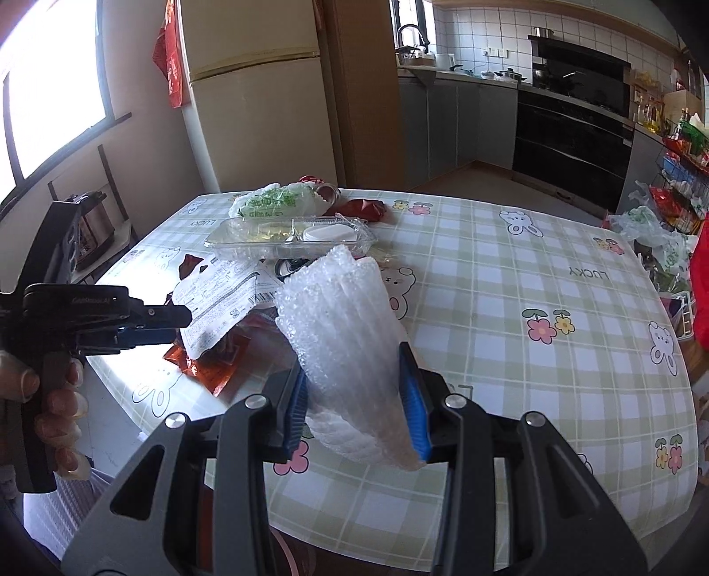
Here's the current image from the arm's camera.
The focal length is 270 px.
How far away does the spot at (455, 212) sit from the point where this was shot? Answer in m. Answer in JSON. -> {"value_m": 0.480}
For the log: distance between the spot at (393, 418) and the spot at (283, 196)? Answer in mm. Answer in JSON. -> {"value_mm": 374}
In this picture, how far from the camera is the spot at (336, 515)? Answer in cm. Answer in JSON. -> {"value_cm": 15.8}
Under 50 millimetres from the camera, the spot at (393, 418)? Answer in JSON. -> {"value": false}
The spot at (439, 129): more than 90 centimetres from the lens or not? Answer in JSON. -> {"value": true}
